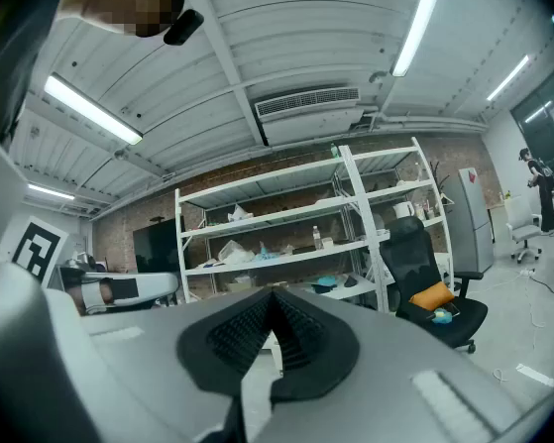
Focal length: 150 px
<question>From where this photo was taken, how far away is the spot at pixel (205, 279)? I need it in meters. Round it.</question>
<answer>around 2.04 meters</answer>
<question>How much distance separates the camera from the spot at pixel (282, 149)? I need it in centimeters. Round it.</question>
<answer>around 200 centimeters</answer>
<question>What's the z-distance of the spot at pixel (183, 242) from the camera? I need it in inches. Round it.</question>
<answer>around 64 inches</answer>
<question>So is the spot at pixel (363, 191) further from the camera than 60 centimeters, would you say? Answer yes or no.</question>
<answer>yes</answer>
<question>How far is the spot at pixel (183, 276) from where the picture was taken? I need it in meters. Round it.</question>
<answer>around 1.42 meters</answer>
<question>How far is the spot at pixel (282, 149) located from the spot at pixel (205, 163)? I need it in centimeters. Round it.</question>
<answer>around 123 centimeters</answer>
